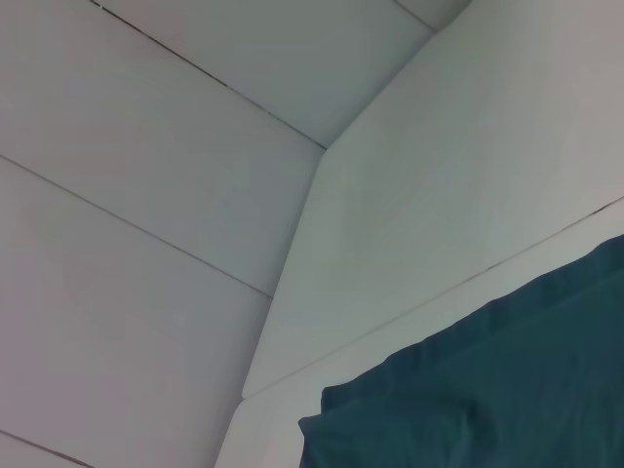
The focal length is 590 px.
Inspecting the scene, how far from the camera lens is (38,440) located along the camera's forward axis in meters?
0.884

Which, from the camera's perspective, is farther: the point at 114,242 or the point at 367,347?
the point at 114,242

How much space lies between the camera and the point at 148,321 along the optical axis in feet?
3.327

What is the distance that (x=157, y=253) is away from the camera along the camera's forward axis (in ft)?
3.482

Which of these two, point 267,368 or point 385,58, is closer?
point 267,368

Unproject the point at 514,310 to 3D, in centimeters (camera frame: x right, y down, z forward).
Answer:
(15.4, 5.8, 46.6)

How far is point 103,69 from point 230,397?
2.122 feet

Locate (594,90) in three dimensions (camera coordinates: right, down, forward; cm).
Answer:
(24.2, -12.9, 52.2)

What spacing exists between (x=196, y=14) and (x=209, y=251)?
1.423ft

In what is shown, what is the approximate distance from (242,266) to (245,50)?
0.414 metres

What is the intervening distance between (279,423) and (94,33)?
31.78 inches

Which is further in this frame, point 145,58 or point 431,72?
point 145,58

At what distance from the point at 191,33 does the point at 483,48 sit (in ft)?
1.882

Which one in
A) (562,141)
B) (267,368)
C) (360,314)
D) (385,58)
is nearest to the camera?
(562,141)

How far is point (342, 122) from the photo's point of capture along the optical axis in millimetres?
1243

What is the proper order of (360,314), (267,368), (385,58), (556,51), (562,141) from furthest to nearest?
(385,58) → (267,368) → (360,314) → (556,51) → (562,141)

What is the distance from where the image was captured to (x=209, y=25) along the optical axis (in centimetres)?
110.1

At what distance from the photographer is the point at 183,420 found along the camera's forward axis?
0.984 metres

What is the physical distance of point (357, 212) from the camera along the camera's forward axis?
93.2 cm

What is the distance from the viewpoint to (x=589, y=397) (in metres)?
0.362

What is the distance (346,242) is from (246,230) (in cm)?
31.6

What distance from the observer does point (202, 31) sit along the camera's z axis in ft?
3.653

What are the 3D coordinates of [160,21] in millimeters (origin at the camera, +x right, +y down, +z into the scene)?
(-293, -402, 1112)
